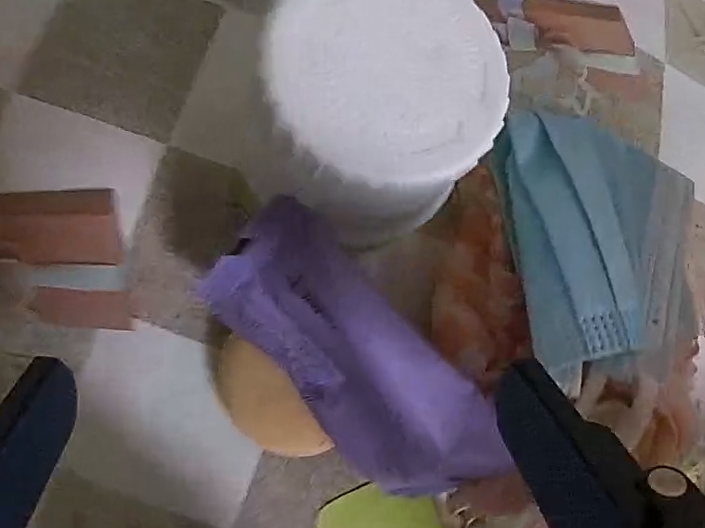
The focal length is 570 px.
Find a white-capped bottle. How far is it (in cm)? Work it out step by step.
Pixel: (383, 92)
Opposite edges: (261, 31), (476, 162)
Apparent span = √((476 - 261)² + (162 - 31)²) = 252 px
Physical span ≈ 4.7 cm
Distance from the camera = focal length · physical span / apparent span = 570 · 4.7 / 252 = 10.6 cm
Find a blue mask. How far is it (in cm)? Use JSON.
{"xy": [592, 240], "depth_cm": 14.0}
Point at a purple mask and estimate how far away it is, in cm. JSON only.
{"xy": [359, 370], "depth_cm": 13.5}
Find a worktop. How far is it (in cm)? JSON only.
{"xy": [118, 55], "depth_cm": 20.7}
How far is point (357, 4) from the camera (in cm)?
10.5
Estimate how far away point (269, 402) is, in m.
0.178
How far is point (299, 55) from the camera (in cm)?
10.2
